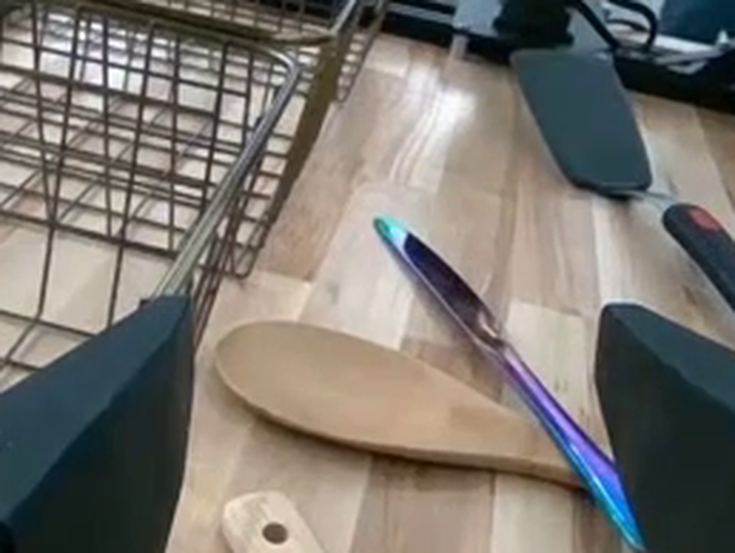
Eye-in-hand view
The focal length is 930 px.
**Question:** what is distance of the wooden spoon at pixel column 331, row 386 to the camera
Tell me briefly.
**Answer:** Maybe 358 mm.

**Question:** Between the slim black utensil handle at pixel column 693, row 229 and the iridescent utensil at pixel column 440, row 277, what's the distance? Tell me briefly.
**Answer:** The distance is about 147 mm.

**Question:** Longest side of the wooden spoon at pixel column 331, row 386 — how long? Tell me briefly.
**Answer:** About 136 mm.

